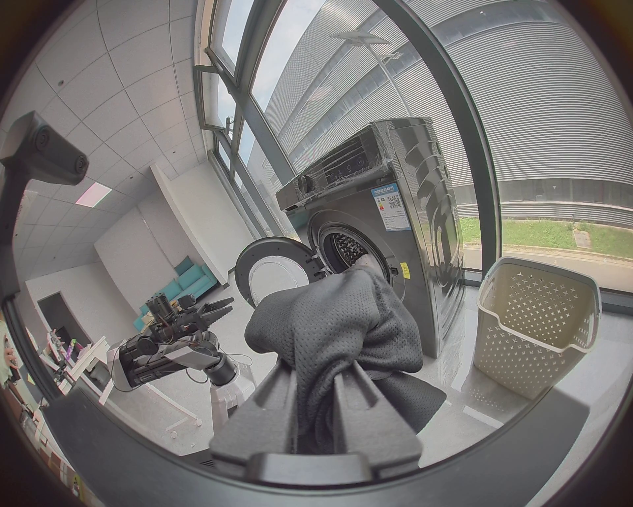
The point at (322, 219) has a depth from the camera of 0.579 m.
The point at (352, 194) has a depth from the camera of 0.409 m.
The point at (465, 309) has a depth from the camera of 0.563 m.
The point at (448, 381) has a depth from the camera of 0.397 m.
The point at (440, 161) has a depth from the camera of 0.402 m.
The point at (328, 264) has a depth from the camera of 0.777 m.
